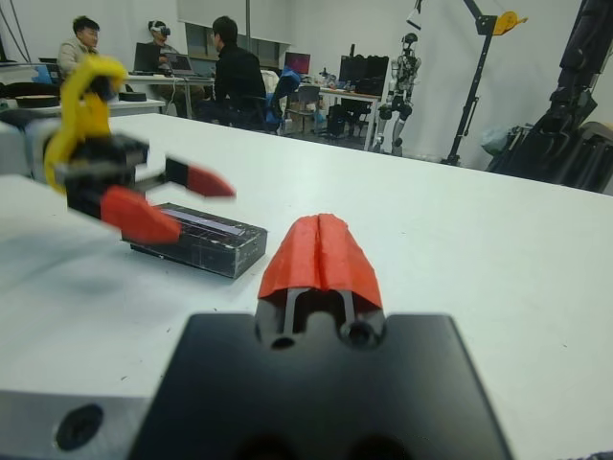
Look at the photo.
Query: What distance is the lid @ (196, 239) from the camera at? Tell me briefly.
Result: Roughly 23 centimeters.
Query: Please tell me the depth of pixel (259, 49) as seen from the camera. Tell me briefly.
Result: Maybe 319 centimeters.
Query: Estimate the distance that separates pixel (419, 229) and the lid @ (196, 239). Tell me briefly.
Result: About 24 centimeters, straight-line.
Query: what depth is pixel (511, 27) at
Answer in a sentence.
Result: The camera is 214 centimeters from pixel (511, 27).
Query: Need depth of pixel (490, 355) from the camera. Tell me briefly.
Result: Maybe 19 centimeters.
